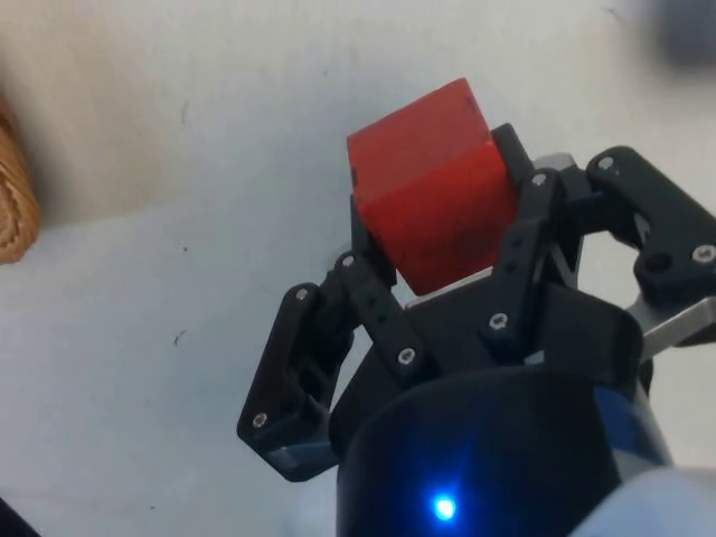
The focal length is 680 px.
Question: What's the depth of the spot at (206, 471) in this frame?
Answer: 587 mm

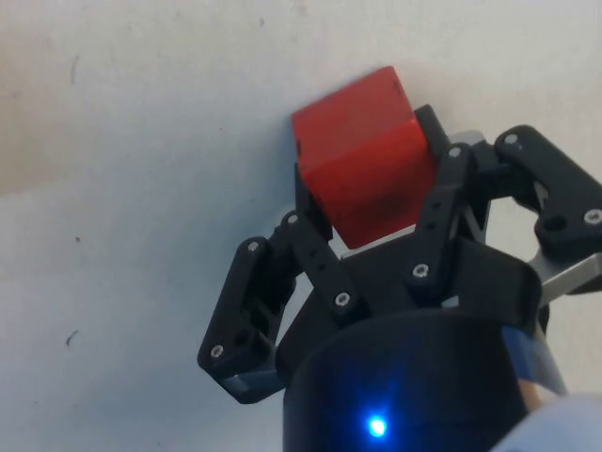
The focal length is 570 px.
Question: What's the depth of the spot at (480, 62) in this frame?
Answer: 262 mm

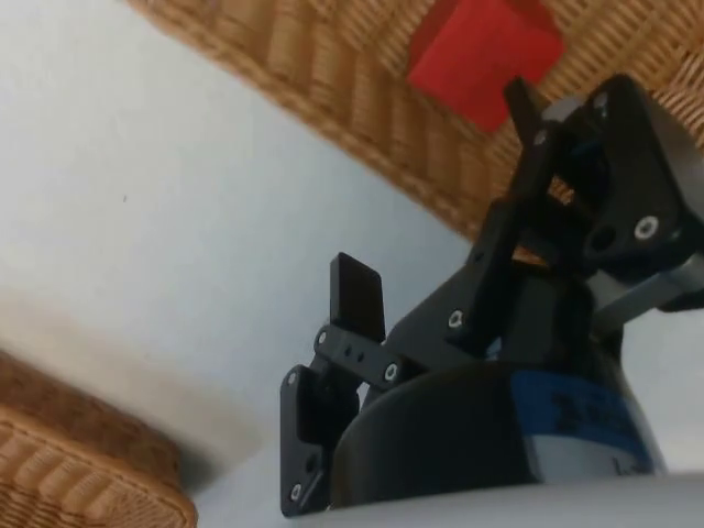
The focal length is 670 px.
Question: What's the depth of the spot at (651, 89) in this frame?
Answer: 356 mm

